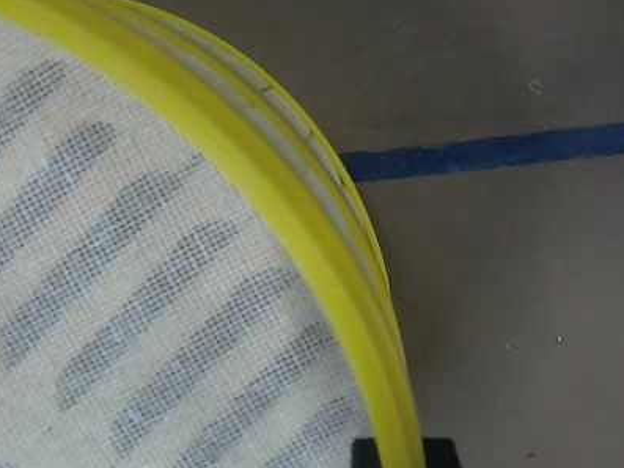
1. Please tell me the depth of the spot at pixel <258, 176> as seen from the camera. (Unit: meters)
0.116 metres.
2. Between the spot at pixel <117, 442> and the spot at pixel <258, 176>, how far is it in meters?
0.091 metres.
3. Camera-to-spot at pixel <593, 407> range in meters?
0.247 metres.
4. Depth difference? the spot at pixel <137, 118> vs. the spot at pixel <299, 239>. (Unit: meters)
0.030 metres.
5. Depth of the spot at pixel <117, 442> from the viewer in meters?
0.175 metres.
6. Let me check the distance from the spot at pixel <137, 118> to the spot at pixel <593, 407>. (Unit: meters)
0.183 metres.
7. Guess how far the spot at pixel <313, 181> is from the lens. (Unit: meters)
0.133 metres.
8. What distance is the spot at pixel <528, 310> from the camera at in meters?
0.240 metres.
